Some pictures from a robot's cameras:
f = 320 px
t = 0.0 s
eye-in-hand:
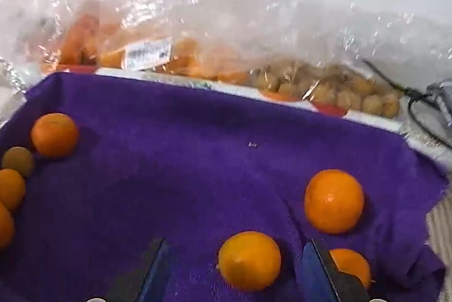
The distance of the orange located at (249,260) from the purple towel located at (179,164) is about 0.107 m.
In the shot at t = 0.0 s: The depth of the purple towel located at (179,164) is 0.241 m.
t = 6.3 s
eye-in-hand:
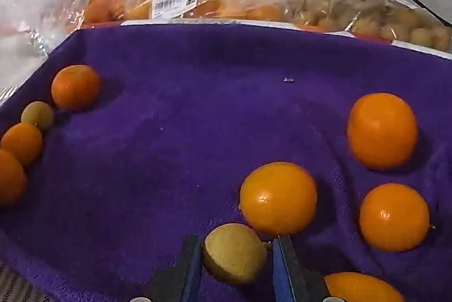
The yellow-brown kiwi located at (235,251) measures 0.024 m across.
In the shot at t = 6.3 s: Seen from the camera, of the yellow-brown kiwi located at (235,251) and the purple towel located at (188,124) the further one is the purple towel.
